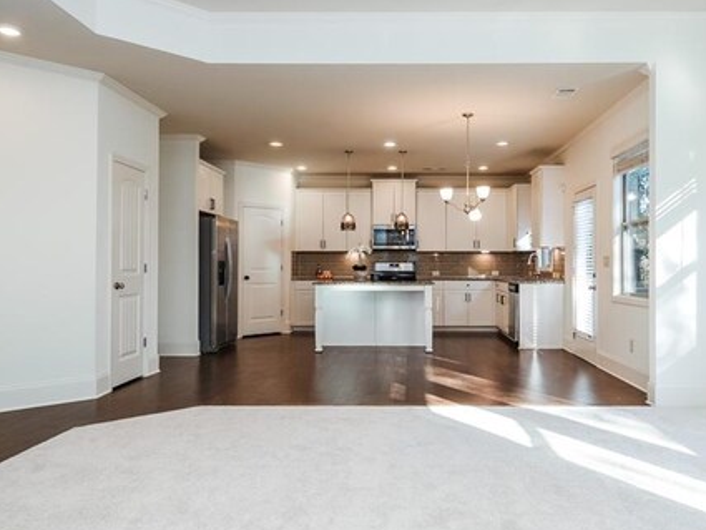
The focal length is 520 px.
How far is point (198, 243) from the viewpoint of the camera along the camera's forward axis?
6907 mm

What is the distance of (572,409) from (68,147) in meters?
4.61

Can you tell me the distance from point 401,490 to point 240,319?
6122 millimetres

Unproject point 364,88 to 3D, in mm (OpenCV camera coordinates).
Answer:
(123, -1632, 4830)

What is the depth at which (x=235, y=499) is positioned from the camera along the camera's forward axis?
8.15 feet

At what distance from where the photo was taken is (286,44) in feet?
14.1

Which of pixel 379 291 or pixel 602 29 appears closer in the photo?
pixel 602 29

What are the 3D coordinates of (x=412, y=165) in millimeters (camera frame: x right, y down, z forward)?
(1007, -1639, 8497)

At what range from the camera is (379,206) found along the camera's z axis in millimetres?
9136

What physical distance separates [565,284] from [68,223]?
5.74 metres

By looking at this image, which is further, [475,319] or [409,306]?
[475,319]

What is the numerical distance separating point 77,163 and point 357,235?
5.30 metres

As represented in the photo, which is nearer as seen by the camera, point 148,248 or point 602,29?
point 602,29

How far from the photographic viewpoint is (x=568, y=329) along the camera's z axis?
6677 mm

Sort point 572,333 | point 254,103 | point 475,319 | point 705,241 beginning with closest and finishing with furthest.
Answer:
point 705,241 → point 254,103 → point 572,333 → point 475,319

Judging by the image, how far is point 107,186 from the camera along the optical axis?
4815mm

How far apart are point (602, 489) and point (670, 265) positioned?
2.25 meters

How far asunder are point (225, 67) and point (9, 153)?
1825 mm

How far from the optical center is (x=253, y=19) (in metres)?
4.31

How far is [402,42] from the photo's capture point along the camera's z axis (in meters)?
4.17

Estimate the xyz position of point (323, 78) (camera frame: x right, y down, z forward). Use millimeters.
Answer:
(-247, -1631, 4599)

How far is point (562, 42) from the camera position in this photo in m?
4.02

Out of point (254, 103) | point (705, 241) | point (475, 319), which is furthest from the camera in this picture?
point (475, 319)
